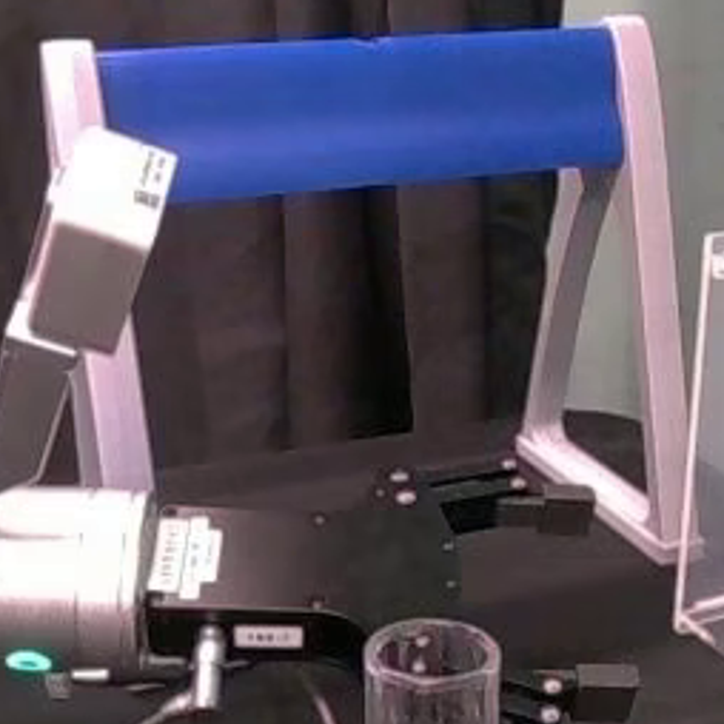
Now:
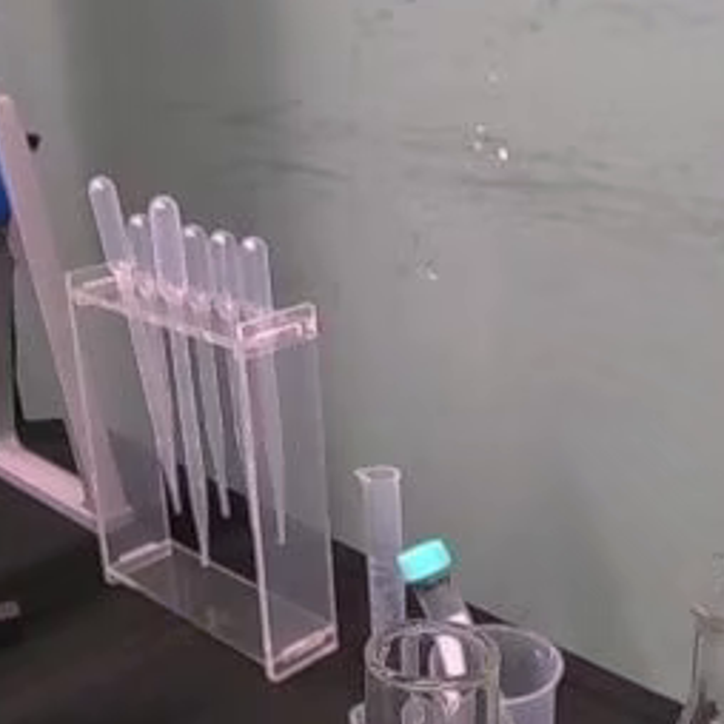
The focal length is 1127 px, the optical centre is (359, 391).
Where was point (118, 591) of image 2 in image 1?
[686, 643]
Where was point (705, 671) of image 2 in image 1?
out of view
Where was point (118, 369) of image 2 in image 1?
out of view
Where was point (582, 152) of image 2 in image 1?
out of view
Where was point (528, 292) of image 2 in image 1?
out of view
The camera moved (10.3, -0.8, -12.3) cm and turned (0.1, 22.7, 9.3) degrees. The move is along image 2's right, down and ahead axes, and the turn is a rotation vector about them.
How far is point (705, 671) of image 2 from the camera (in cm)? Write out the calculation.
In image 1: out of view, so can't triangulate
Estimated depth ≈ 35.0 cm
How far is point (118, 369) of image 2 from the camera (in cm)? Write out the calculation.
In image 1: out of view, so can't triangulate
Estimated depth ≈ 66.1 cm
